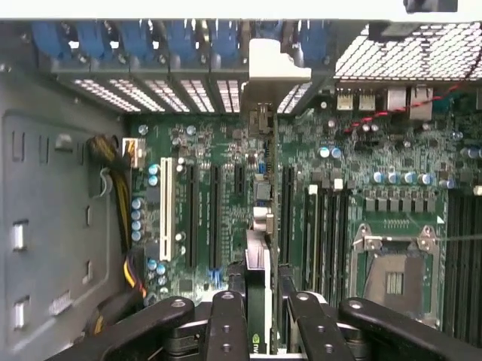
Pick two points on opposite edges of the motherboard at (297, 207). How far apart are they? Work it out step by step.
Physical span ≈ 27.1 cm
Opposite edges: (132, 207), (448, 207)
Span in pixels = 448 - 132 = 316 px
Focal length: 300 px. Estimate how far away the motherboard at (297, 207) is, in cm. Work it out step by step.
Depth = focal length * physical span / span in pixels = 300 * 27.1 / 316 = 25.7 cm
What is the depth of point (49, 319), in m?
0.164
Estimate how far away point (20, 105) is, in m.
0.141
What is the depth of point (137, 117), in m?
0.256
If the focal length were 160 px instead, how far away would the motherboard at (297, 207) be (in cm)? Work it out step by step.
Depth = focal length * physical span / span in pixels = 160 * 27.1 / 316 = 13.7 cm
